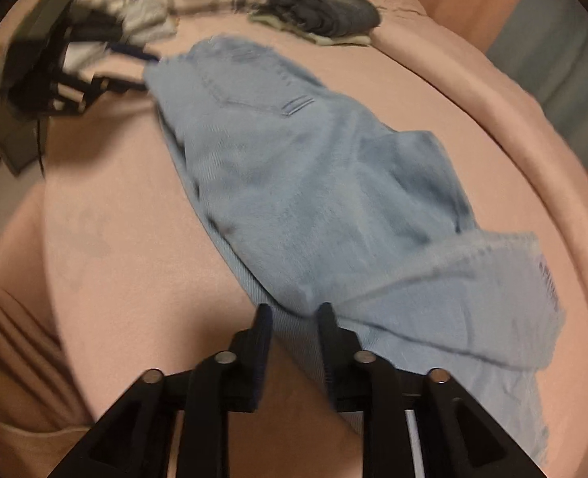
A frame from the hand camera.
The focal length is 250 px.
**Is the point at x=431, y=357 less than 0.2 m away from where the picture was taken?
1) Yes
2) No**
1) Yes

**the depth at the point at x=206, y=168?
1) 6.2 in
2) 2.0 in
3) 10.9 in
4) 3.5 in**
1) 6.2 in

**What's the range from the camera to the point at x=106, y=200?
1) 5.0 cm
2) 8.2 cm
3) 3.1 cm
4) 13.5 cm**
4) 13.5 cm

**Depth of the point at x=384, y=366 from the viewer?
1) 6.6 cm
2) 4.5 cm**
1) 6.6 cm

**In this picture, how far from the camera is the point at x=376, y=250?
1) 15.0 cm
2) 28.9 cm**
1) 15.0 cm

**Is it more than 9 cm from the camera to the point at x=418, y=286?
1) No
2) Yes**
2) Yes

